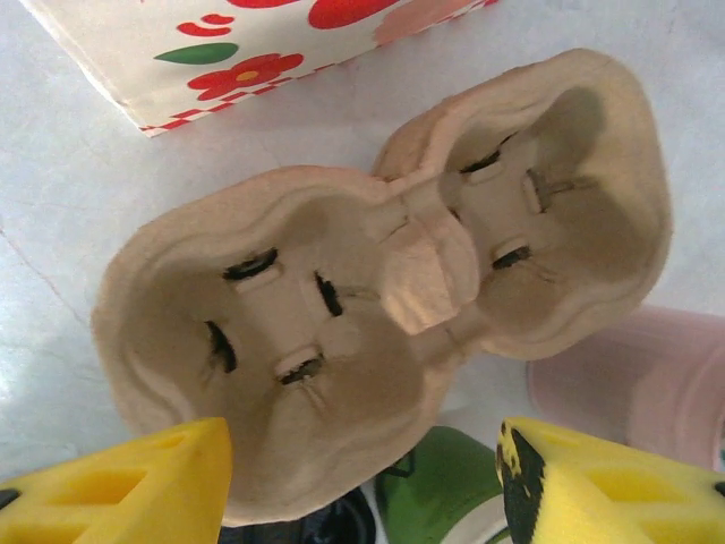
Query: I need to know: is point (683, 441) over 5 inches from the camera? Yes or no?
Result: yes
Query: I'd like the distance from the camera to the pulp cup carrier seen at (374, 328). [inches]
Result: roughly 6.8 inches
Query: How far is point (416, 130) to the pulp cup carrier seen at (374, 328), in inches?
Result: roughly 3.0 inches
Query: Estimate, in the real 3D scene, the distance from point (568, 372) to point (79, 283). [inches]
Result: roughly 9.8 inches
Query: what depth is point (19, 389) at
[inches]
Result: roughly 8.0 inches
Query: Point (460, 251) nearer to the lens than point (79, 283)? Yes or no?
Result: yes
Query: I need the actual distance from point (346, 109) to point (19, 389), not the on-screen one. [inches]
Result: roughly 8.2 inches
